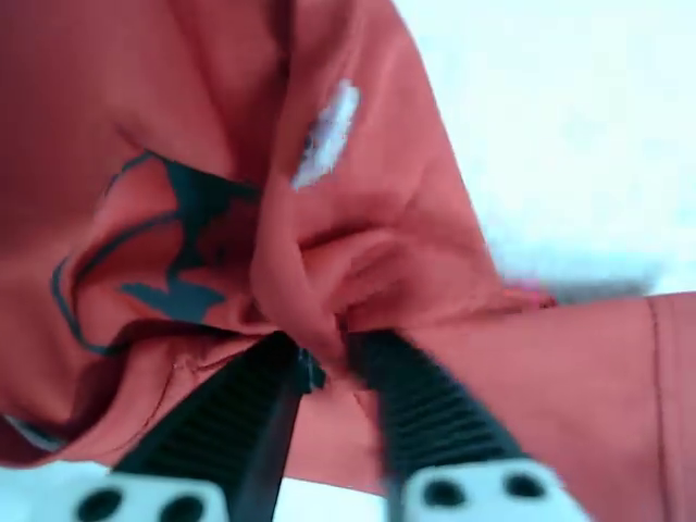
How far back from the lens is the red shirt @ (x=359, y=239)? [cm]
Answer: The camera is 12.6 cm from the red shirt @ (x=359, y=239).
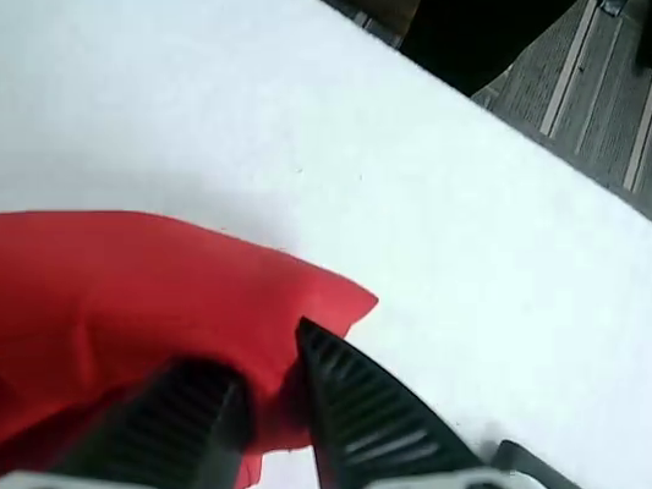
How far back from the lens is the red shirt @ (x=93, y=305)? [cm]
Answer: The camera is 12.9 cm from the red shirt @ (x=93, y=305).
